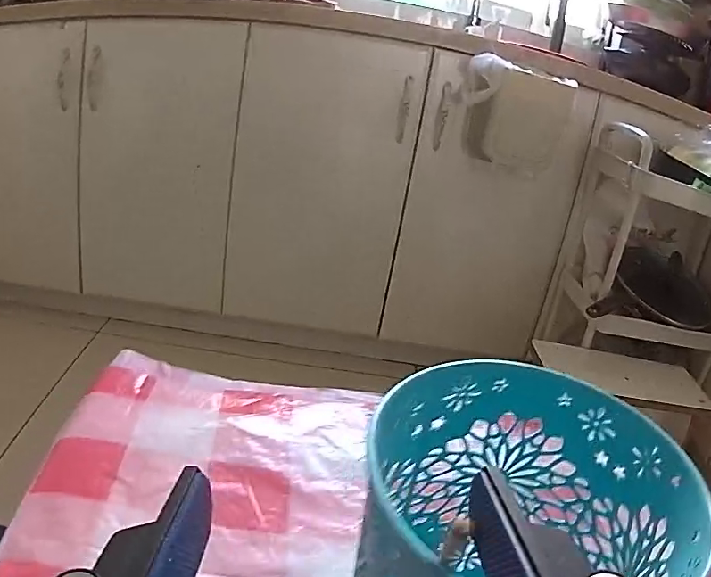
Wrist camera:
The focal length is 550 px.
How far from the camera would you say point (245,233) is? 1.192m.
closest to cam between point (127,292) and point (450,430)? Point (450,430).
closest to cam between point (518,41) and point (706,218)? Point (706,218).
From point (450,430), how far is point (245,233)? 1.021m.
How far away does point (183,54) sit from the point where this was shot? 1.029m.
